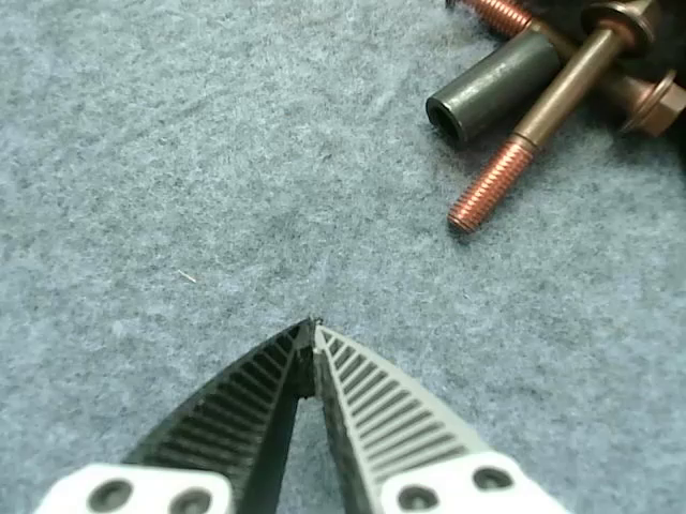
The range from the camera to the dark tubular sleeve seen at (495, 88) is 0.132 m.
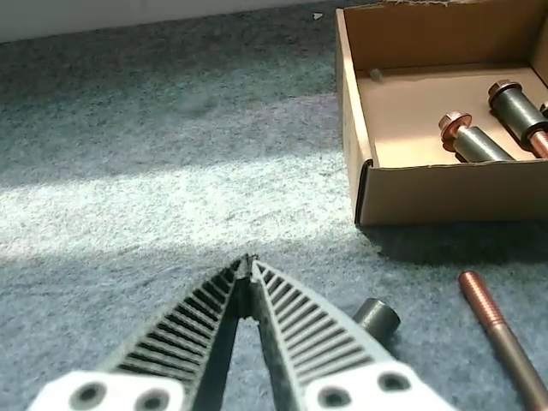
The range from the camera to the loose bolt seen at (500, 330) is 0.168 m.
